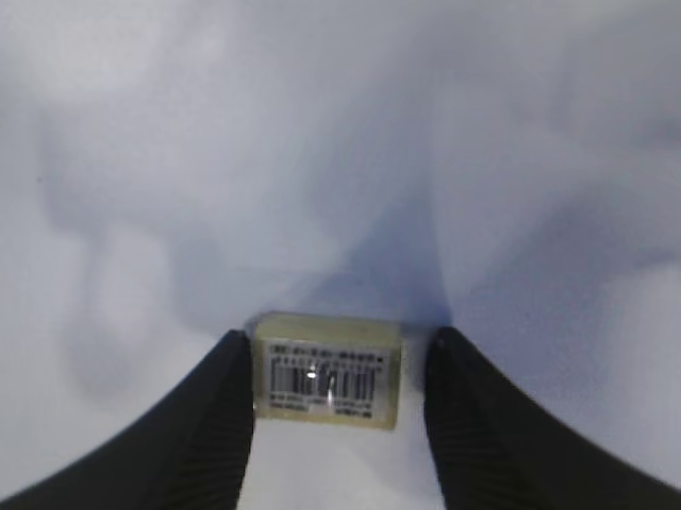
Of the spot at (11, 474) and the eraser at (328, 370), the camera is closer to the eraser at (328, 370).
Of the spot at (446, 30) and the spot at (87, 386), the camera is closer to the spot at (446, 30).
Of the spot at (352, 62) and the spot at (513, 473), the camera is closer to the spot at (513, 473).
